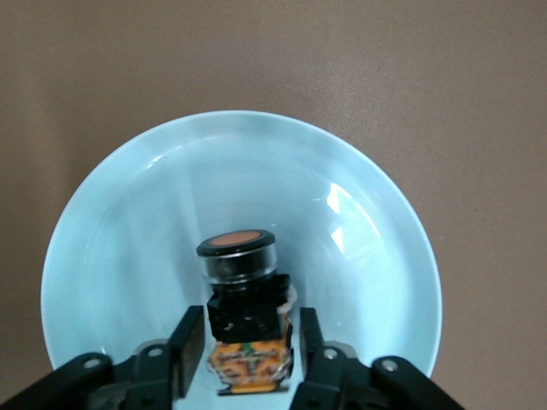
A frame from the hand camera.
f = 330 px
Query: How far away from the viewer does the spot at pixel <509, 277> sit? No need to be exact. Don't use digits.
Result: one hundred sixty-four millimetres
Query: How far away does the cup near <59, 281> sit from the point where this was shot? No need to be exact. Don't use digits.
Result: not in view
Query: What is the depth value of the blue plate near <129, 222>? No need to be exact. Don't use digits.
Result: one hundred sixty-three millimetres
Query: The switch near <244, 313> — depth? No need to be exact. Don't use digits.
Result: one hundred thirty-six millimetres
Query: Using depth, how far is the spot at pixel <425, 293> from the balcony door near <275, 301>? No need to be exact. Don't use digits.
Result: not in the image
